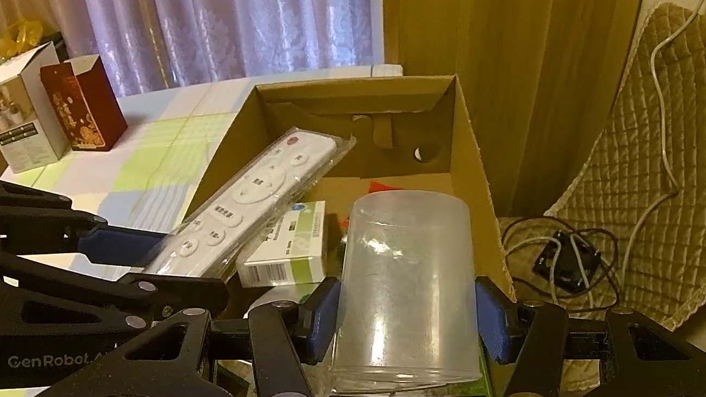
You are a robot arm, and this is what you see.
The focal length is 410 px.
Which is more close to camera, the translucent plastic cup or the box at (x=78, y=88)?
translucent plastic cup
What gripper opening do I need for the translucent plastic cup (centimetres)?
4.4
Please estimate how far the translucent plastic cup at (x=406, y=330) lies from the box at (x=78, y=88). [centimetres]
61.3
